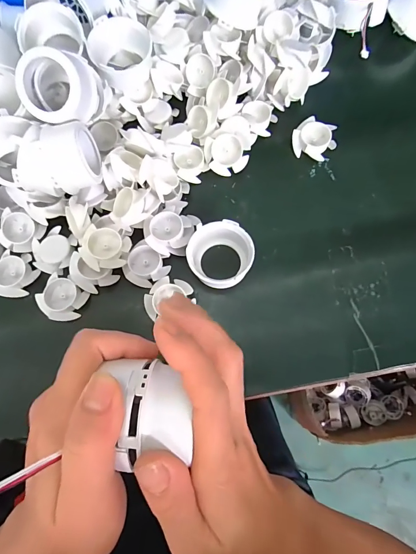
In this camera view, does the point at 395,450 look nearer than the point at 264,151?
No

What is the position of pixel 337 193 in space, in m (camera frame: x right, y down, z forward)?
(0.121, -0.079, 0.305)

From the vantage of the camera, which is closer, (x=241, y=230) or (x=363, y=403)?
(x=241, y=230)

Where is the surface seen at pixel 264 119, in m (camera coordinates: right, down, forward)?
(0.056, -0.154, 0.318)

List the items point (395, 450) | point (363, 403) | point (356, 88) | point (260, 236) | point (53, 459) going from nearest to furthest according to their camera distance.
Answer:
1. point (53, 459)
2. point (260, 236)
3. point (356, 88)
4. point (363, 403)
5. point (395, 450)

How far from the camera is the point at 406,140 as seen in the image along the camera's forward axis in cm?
31.4

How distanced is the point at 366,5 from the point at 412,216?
0.211m

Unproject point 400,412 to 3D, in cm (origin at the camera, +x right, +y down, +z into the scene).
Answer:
(45.6, 32.1, 76.9)

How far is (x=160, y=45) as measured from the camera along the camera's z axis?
310 millimetres

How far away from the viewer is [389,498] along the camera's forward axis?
2.853 ft

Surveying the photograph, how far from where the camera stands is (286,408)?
0.930 metres

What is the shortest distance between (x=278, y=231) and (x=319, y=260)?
0.147ft

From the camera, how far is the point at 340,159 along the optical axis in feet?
1.026

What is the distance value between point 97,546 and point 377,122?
38.8 cm

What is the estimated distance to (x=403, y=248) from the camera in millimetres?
281

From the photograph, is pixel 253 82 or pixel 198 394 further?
pixel 253 82

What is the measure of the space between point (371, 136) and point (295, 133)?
7.8cm

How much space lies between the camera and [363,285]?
10.96 inches

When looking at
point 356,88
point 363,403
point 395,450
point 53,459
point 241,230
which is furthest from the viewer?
point 395,450

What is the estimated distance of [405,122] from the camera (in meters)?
0.319

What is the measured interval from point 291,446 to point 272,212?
2.654ft

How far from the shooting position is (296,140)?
309 mm

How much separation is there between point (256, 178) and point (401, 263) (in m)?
0.150
